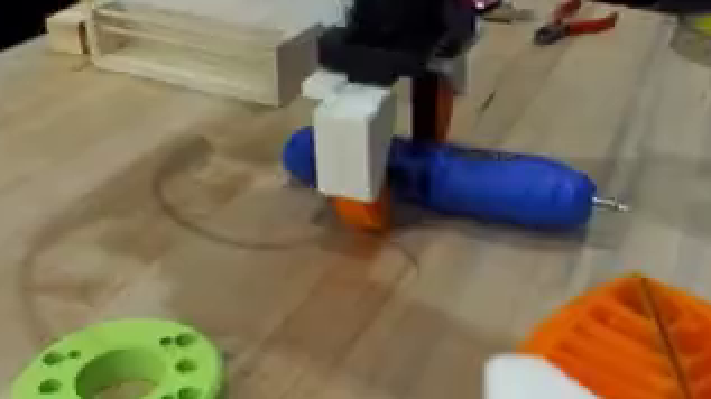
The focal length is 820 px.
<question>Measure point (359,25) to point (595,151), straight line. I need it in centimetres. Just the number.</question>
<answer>24.6</answer>
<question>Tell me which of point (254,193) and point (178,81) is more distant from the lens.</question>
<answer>point (178,81)</answer>
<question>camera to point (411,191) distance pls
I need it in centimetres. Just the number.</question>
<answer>52.6</answer>
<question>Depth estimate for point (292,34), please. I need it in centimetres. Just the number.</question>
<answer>67.6</answer>
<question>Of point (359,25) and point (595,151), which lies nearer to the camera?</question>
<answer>point (359,25)</answer>
